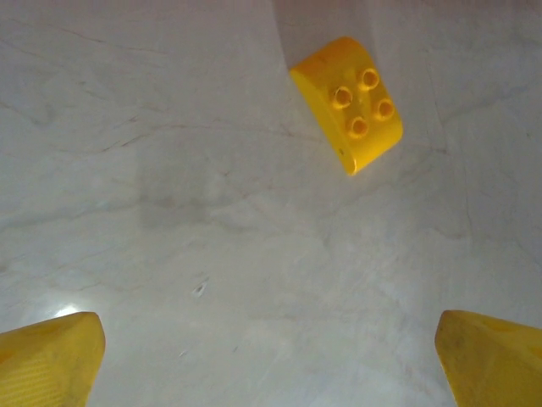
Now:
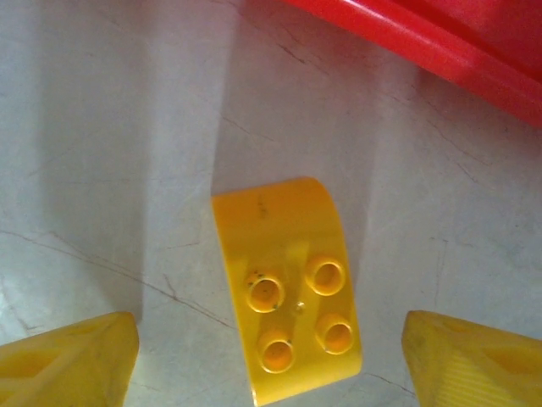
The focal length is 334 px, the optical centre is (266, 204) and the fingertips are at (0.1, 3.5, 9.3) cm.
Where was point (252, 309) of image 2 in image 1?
[338, 108]
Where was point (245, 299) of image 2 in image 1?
[332, 105]
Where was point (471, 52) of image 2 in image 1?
out of view
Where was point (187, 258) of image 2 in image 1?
[289, 110]
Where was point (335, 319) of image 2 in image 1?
[380, 100]
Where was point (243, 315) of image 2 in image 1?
[334, 114]
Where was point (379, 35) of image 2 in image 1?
out of view
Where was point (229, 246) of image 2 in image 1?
[315, 82]
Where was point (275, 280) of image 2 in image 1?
[345, 88]
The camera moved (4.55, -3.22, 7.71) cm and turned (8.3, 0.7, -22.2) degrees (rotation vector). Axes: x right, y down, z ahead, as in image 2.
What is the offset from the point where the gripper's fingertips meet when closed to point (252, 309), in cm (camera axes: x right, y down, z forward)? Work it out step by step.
In image 1: (338, 108)
Lens distortion: small
Without the rotation = (338, 108) rotated by (-8.3, -0.7, 22.2) degrees = (353, 190)
Shift in y = 190 - 309 = -119 px
Pixels from centre = 190 - 204 = -14 px
Depth = (focal length * move down - pixels from centre * move ahead) / shift = (334 * (-3.22) - (-14) * 7.71) / (-119) = (-1075.48 - (-107.94)) / (-119) = -967.54 / (-119) = 8.1 cm
Right of the camera = (x - centre x) * depth / focal length = (252 - 266) * 8.1 / 334 = -0.3 cm
Down from the camera = (y - centre y) * depth / focal length = (309 - 204) * 8.1 / 334 = 2.5 cm
Offset = (right, down, depth) - fingertips = (-0.3, 2.5, 8.1) - (0.1, 3.5, 9.3) = (-0.4, -1.0, -1.2) cm
If I closed now, would that point be between the fingertips? maybe
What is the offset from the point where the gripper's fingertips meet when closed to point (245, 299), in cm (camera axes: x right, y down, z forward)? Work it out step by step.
In image 1: (332, 105)
Lens distortion: small
Without the rotation = (332, 105) rotated by (-8.3, -0.7, 22.2) degrees = (349, 185)
Shift in y = 185 - 299 = -114 px
Pixels from centre = 185 - 204 = -19 px
Depth = (focal length * move down - pixels from centre * move ahead) / shift = (334 * (-3.22) - (-19) * 7.71) / (-114) = (-1075.48 - (-146.49)) / (-114) = -928.99 / (-114) = 8.1 cm
Right of the camera = (x - centre x) * depth / focal length = (245 - 266) * 8.1 / 334 = -0.5 cm
Down from the camera = (y - centre y) * depth / focal length = (299 - 204) * 8.1 / 334 = 2.3 cm
Offset = (right, down, depth) - fingertips = (-0.5, 2.3, 8.1) - (0.1, 3.5, 9.3) = (-0.6, -1.2, -1.2) cm
If I closed now, would that point be between the fingertips? maybe
